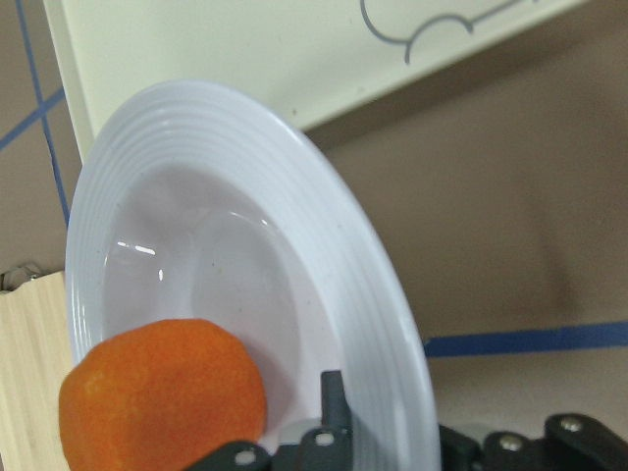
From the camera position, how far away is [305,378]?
0.568ft

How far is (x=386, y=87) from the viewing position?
0.757 ft

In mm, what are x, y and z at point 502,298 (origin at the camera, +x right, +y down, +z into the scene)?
(86, 29, 210)

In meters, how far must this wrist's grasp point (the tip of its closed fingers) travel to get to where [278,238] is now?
0.063

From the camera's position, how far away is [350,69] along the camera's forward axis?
241 millimetres

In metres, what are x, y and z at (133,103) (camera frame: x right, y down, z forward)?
(-0.068, -0.050, 0.171)

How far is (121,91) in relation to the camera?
34.5 cm

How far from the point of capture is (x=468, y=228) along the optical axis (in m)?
0.216

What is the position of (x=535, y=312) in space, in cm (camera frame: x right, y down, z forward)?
(9.7, 3.4, 20.3)

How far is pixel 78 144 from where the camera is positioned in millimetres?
365

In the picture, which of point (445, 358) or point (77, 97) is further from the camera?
point (77, 97)

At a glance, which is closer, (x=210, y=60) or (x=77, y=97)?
(x=210, y=60)

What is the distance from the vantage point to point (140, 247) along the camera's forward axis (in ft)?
0.695

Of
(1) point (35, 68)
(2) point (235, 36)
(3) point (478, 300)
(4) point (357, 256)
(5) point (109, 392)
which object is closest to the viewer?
(4) point (357, 256)

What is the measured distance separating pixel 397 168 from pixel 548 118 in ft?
0.233

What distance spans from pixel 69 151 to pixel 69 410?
0.307 m

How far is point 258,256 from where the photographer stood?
7.10 inches

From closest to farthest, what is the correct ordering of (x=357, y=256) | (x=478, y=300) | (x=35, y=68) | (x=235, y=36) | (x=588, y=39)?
(x=357, y=256)
(x=588, y=39)
(x=478, y=300)
(x=235, y=36)
(x=35, y=68)

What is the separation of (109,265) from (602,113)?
225 millimetres

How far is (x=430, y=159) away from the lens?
0.223 m

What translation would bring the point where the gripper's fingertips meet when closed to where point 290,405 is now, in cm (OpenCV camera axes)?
(-2.2, 0.9, 1.9)

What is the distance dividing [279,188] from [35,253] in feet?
1.400

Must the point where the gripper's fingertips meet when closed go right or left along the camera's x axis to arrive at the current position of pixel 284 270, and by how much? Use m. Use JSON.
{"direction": "left", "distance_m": 0.024}

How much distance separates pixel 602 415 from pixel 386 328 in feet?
0.453

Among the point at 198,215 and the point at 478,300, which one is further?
the point at 478,300

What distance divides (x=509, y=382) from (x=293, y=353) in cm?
10.8

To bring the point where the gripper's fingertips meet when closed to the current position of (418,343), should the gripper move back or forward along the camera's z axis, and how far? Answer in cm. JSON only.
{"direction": "back", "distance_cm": 4.5}
